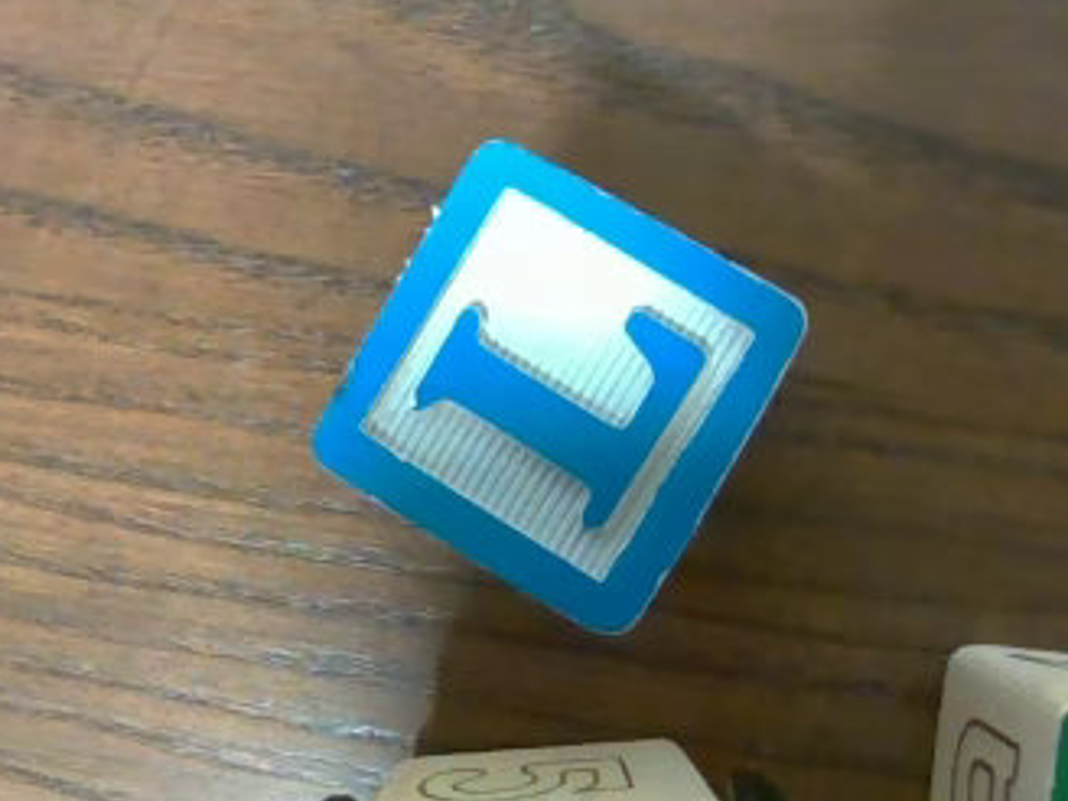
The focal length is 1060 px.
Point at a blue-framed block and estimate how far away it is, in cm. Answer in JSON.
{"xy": [477, 376], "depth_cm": 8.5}
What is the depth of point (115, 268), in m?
0.120
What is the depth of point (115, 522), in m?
0.120
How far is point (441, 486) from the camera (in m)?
0.085
